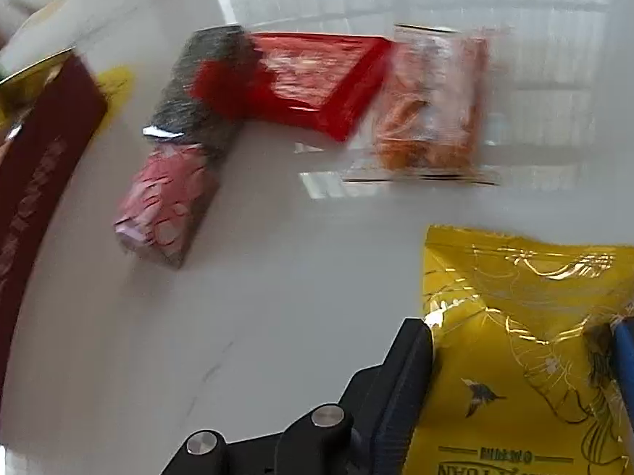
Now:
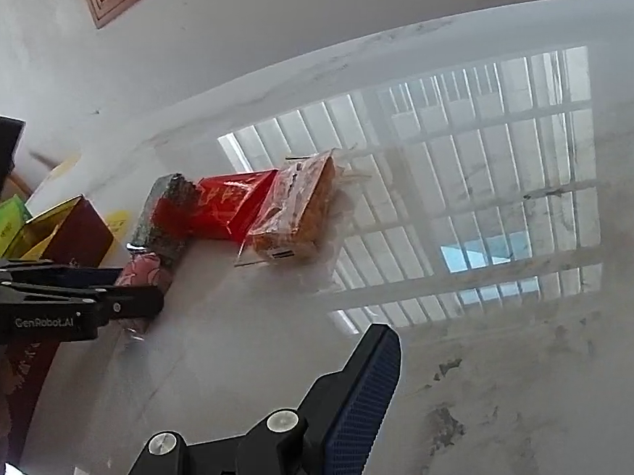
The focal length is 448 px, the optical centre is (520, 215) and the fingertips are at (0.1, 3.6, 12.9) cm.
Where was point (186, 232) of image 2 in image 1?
[240, 110]
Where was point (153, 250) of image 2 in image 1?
[195, 140]
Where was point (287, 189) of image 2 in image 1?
[432, 75]
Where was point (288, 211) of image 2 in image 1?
[444, 109]
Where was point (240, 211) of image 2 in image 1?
[335, 90]
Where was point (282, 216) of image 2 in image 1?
[437, 117]
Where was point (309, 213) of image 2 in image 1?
[470, 115]
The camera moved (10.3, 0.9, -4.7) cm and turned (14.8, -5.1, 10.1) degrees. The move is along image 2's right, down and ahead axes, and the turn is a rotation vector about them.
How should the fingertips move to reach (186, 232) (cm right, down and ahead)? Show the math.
Same point in image 1: (240, 110)
Lens distortion: too large to triangulate
Depth by eye ≈ 23.1 cm
Right of the camera ≈ -21.7 cm
Down from the camera ≈ 1.1 cm
From the fingertips = (right, down, depth) − fingertips = (-21.7, 1.1, 23.1) − (0.1, 3.6, 12.9) = (-21.8, -2.5, 10.2) cm
Would the fingertips close on that exact spot? no
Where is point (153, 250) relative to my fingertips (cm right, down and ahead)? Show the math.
Same point in image 1: (195, 140)
Lens distortion: too large to triangulate
Depth by eye ≈ 20.3 cm
Right of the camera ≈ -22.4 cm
Down from the camera ≈ 2.2 cm
From the fingertips = (right, down, depth) − fingertips = (-22.4, 2.2, 20.3) − (0.1, 3.6, 12.9) = (-22.5, -1.4, 7.4) cm
Would the fingertips close on that exact spot? no
